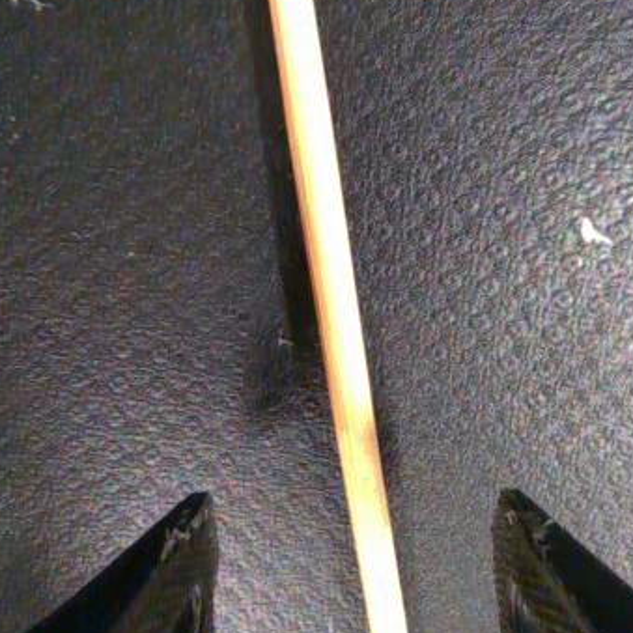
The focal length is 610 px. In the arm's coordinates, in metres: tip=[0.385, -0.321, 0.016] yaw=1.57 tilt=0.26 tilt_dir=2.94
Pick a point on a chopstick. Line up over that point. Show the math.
Chopstick: pixel (327, 292)
Where the gripper would land: (350, 485)
Gap right in the picture ≈ -0.004 m
Gap up in the picture ≈ 0.035 m
Picture right, in the arm's axes = (cos(yaw), sin(yaw)) = (cos(1.57), sin(1.57)) = (0.001, 1.000)
Picture up, in the arm's axes = (-sin(yaw), cos(yaw)) = (-1.000, 0.001)
Move = gap right × picture right + gap up × picture up = -0.004 × (0.001, 1.000) + 0.035 × (-1.000, 0.001) = (-0.035, -0.004) m
New position = tip + move = (0.385, -0.321) + (-0.035, -0.004) = (0.350, -0.325) m
Distance to move = √((-0.035)² + (-0.004)²) = 0.035 m
Lined up before moving (within 0.02 m)? 0.035 ≥ 0.02, so no
